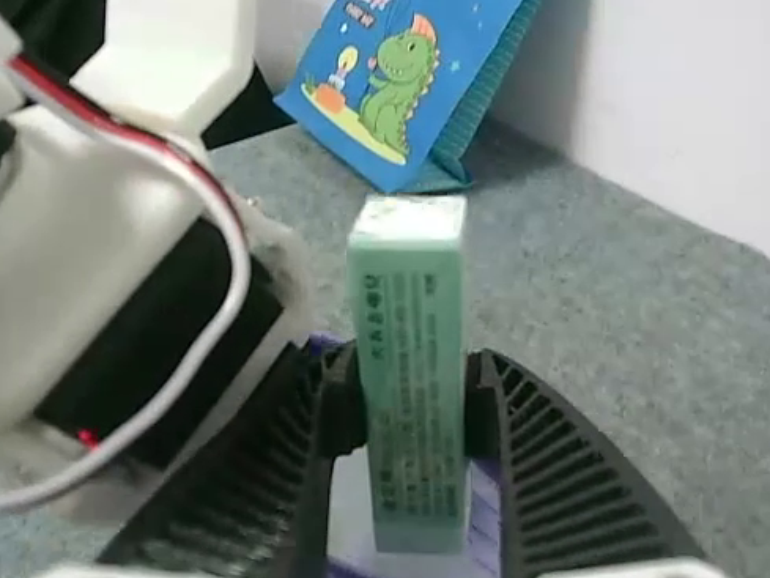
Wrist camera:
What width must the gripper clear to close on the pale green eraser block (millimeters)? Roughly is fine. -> Around 17 mm
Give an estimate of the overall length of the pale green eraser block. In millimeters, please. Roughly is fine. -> Around 62 mm
